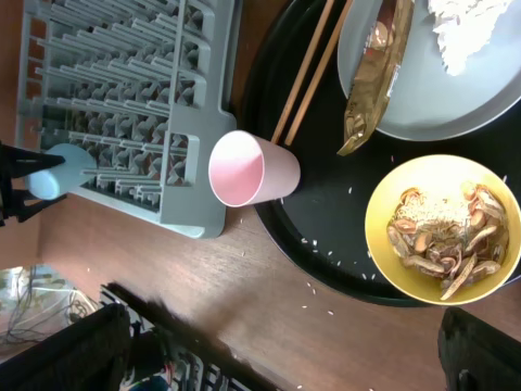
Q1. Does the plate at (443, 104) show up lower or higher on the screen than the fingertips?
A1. higher

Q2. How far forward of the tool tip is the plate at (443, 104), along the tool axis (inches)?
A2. 9.9 inches

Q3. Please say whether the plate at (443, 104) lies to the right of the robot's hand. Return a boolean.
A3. true

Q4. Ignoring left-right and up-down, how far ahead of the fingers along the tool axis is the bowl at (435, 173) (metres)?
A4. 0.218 metres

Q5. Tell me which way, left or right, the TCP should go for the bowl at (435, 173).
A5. right

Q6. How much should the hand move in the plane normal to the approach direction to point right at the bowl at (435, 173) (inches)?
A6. right: 5.2 inches, down: 1.6 inches

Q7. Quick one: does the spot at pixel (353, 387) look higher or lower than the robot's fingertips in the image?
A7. lower

